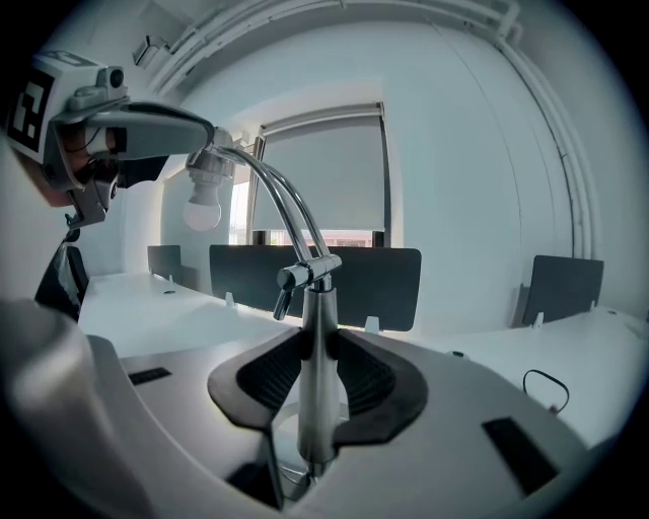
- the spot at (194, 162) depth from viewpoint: 12 centimeters
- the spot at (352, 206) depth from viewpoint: 70 centimeters
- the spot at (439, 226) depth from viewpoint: 42 centimeters
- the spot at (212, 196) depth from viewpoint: 16 centimeters
